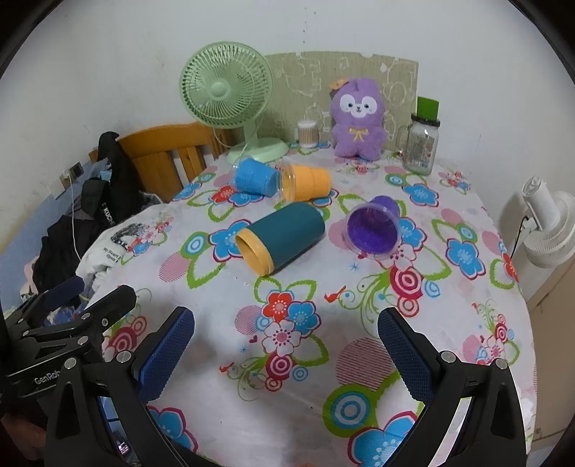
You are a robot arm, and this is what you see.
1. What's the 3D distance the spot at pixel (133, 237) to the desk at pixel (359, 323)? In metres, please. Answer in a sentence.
The spot at pixel (133, 237) and the desk at pixel (359, 323) sit about 0.602 m from each other.
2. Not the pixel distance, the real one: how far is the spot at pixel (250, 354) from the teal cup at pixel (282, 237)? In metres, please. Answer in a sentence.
The spot at pixel (250, 354) and the teal cup at pixel (282, 237) are 0.138 m apart.
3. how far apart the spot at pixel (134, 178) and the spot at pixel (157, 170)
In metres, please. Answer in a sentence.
The real-world distance between the spot at pixel (134, 178) and the spot at pixel (157, 170) is approximately 0.139 m.
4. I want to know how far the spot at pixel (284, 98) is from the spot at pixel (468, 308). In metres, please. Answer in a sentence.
The 3D distance between the spot at pixel (284, 98) and the spot at pixel (468, 308) comes to 0.648 m.
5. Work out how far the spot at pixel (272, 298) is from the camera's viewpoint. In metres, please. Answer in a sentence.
The spot at pixel (272, 298) has a depth from the camera of 0.259 m.
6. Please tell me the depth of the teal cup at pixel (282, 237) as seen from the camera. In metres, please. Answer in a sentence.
In camera coordinates, the teal cup at pixel (282, 237) has a depth of 0.262 m.
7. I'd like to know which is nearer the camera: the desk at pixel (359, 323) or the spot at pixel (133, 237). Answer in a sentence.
Out of the desk at pixel (359, 323) and the spot at pixel (133, 237), closest to the camera is the desk at pixel (359, 323).
